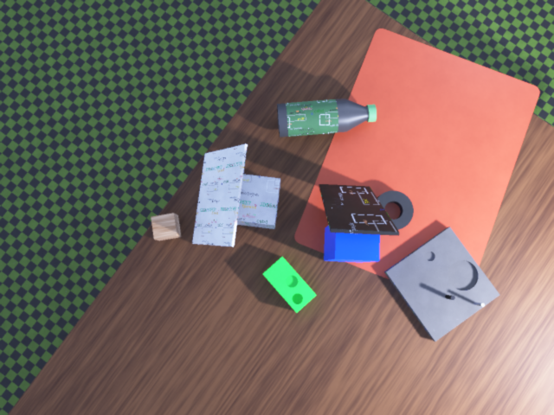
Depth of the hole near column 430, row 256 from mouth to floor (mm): 3
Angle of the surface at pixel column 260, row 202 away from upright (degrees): 90
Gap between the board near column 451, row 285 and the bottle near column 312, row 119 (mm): 224
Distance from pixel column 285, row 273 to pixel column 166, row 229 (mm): 214
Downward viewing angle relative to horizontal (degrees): 83
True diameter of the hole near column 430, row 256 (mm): 17
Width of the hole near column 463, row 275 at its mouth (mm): 52
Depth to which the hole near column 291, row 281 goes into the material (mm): 4
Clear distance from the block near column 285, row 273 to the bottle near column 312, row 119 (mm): 208
